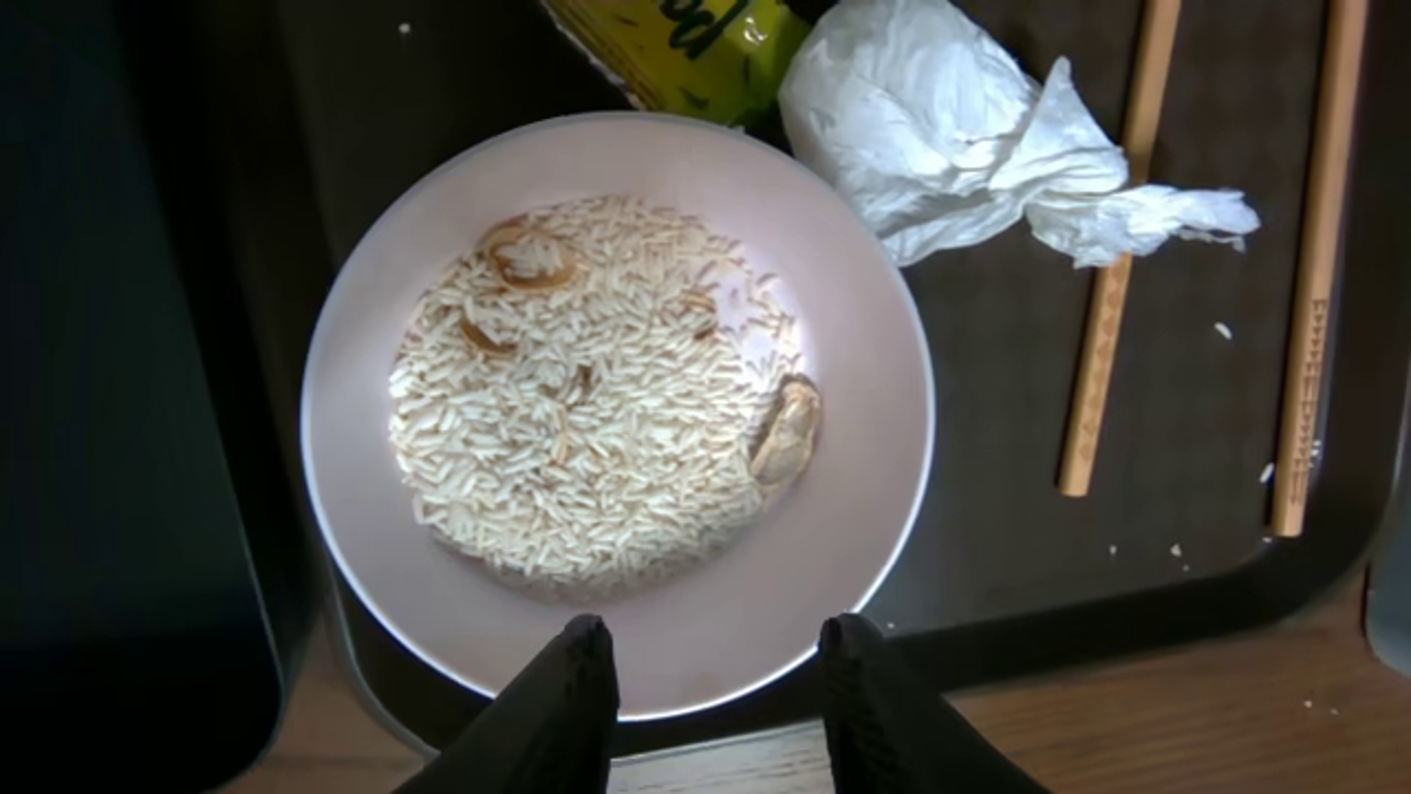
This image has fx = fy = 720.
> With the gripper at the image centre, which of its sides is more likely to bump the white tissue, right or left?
right
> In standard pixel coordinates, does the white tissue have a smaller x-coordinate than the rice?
no
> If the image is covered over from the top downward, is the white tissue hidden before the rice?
yes
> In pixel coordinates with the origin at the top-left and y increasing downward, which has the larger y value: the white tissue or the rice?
the rice
